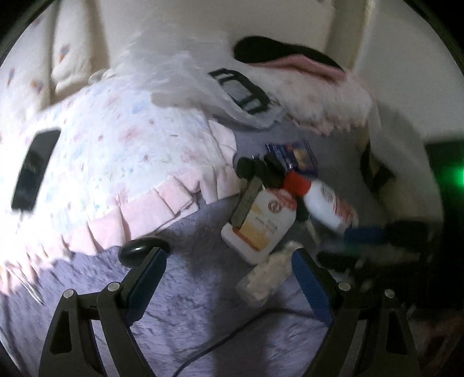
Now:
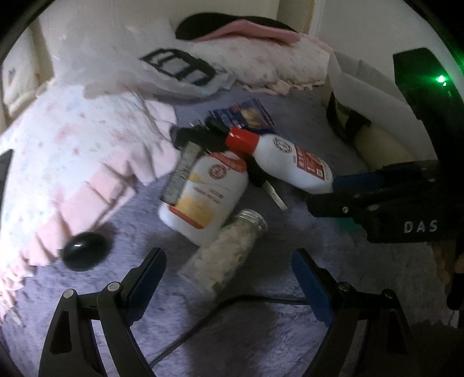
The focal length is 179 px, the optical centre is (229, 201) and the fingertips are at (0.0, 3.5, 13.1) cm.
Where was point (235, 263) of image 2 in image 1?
[278, 282]
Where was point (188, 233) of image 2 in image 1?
[246, 253]
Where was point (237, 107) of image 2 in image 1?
[290, 146]
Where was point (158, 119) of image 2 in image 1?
[220, 142]
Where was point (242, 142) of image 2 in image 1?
[297, 186]
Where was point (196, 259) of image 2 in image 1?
[249, 275]
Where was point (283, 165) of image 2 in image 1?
[324, 210]
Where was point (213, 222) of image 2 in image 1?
[267, 248]
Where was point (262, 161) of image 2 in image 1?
[309, 204]
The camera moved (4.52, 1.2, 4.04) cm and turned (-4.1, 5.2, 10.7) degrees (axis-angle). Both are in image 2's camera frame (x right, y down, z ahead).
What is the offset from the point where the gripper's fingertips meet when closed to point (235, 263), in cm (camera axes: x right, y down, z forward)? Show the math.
Match in image 1: (278, 282)
Lens distortion: too large to triangulate
Estimated depth ≈ 12.3 cm
Right of the camera = (x − centre x) × depth ÷ focal length = (235 − 229) × 12.3 ÷ 179 = 0.4 cm
Down from the camera = (y − centre y) × depth ÷ focal length = (263 − 201) × 12.3 ÷ 179 = 4.3 cm
Offset = (right, down, depth) − fingertips = (0.4, 4.3, 12.3) − (0.0, 3.5, 13.1) = (0.4, 0.8, -0.8) cm
Between the fingers? yes
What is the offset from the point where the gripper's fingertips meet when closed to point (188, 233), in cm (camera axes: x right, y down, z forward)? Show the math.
Match in image 1: (246, 253)
Lens distortion: small
Corrected for the turn = (246, 253) rotated by (4.1, -5.2, -10.7) degrees = (238, 237)
Shift in x = 238 − 188 = 50 px
Pixels from centre = 238 − 229 = 9 px
Depth = (focal length × move right − pixels from centre × move ahead) ÷ shift = (179 × 4.52 − 9 × 4.04) ÷ 50 = (809.08 − 36.36) ÷ 50 = 772.72 ÷ 50 = 15.5 cm
Right of the camera ≈ -3.7 cm
Down from the camera ≈ 2.8 cm
Offset = (right, down, depth) − fingertips = (-3.7, 2.8, 15.5) − (0.0, 3.5, 13.1) = (-3.7, -0.7, 2.4) cm
Between the fingers? no
